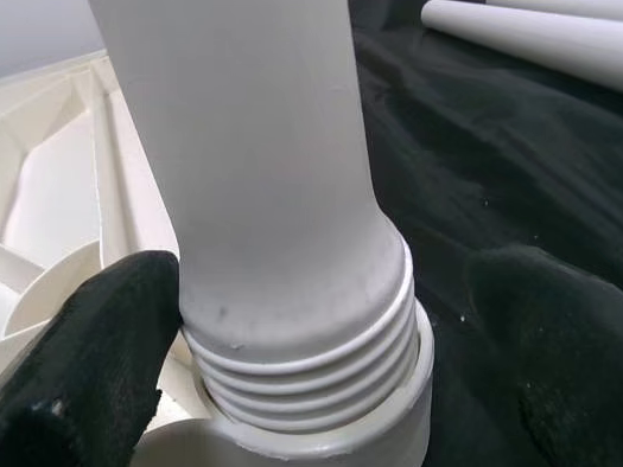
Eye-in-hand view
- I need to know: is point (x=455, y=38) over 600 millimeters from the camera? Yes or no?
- no
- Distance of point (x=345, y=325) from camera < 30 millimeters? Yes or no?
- no
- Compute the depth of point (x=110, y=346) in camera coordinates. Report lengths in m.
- Somewhere near 0.066 meters.
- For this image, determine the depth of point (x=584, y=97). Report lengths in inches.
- It's 9.8 inches away.
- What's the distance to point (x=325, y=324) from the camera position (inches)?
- Somewhere near 2.9 inches.
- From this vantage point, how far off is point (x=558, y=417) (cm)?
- Around 7.3 centimeters.
